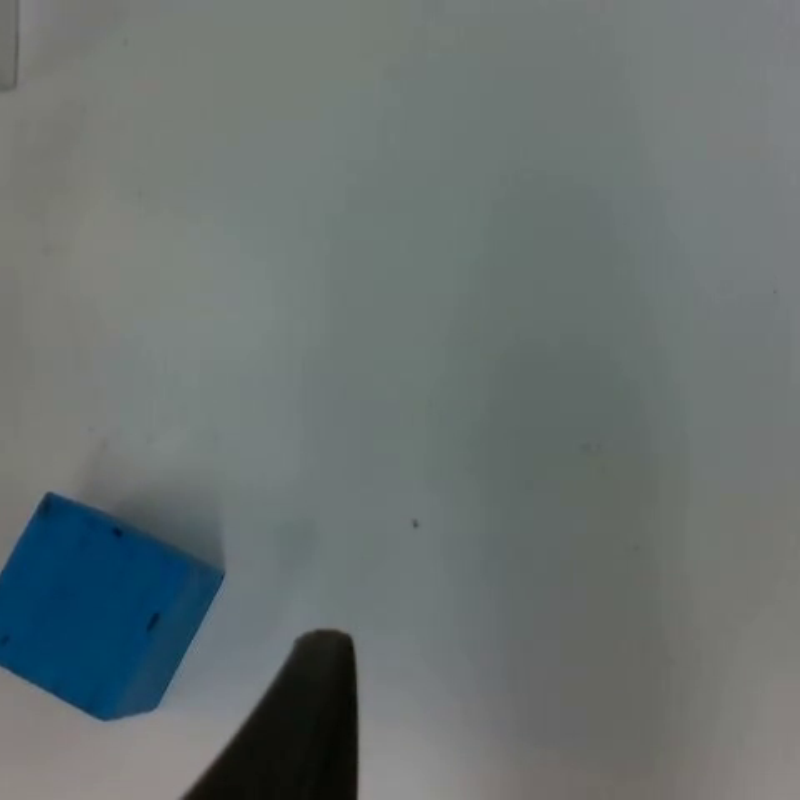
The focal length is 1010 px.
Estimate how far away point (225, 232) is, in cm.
37.1
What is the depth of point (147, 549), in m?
0.30
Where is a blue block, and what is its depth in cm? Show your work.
Pixel: (94, 609)
Edges: (6, 565), (182, 656)
Apparent size = √((182 - 6)² + (656 - 565)²) = 198 px
Physical size ≈ 6.3 cm
Depth = focal length × physical size / apparent size = 1010 × 6.3 / 198 = 32.1 cm
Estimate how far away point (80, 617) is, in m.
0.29
